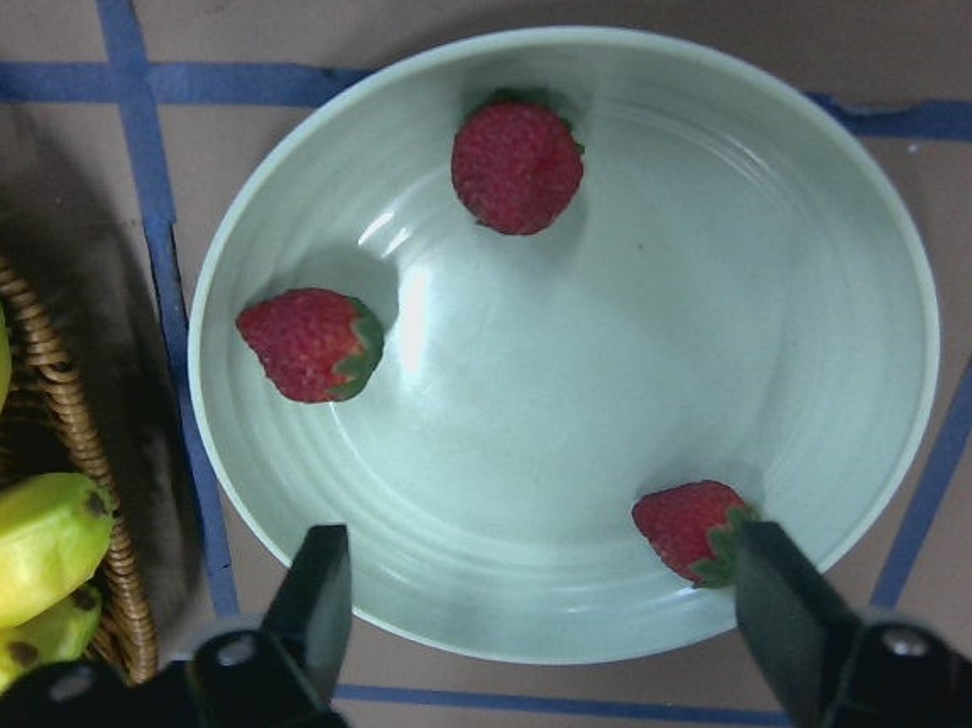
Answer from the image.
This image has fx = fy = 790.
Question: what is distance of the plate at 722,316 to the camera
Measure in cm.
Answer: 21.6

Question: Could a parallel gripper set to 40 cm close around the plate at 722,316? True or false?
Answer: true

